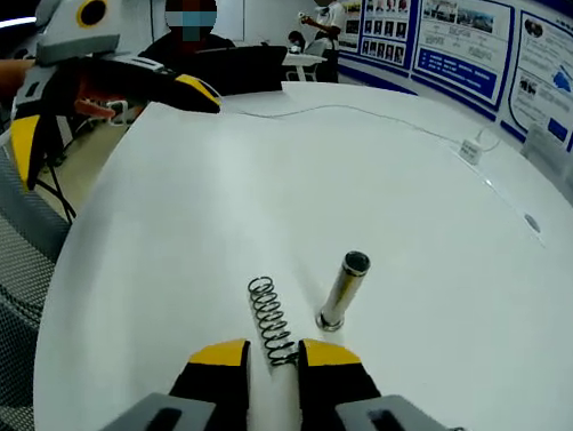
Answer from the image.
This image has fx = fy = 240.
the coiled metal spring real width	0.017 m
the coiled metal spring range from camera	0.130 m
